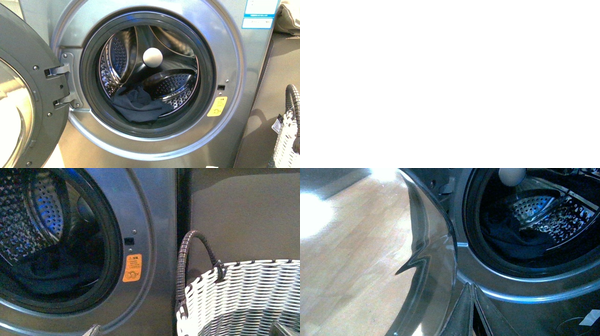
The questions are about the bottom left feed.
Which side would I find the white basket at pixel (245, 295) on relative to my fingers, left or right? right
